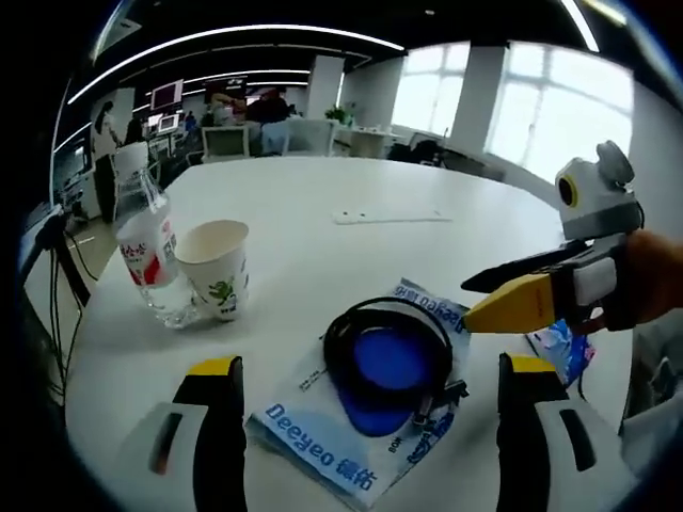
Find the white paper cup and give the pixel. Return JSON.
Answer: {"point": [217, 267]}
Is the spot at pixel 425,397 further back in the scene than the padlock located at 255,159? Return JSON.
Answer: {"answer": null}
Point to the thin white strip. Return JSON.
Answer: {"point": [390, 217]}
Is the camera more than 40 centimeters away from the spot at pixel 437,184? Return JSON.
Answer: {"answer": true}
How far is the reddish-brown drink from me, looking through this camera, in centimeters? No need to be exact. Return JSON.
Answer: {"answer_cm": null}
